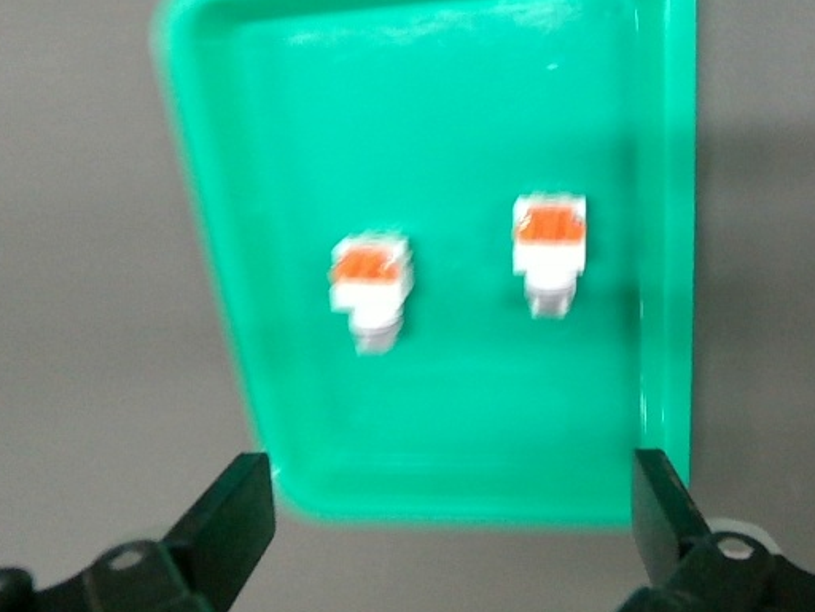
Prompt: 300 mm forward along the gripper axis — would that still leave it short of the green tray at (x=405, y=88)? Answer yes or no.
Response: no

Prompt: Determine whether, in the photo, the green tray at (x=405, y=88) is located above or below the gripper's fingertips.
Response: above

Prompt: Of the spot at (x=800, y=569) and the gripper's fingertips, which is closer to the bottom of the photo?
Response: the spot at (x=800, y=569)

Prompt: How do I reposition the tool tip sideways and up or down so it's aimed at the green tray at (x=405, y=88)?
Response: 38 mm to the left / 139 mm up

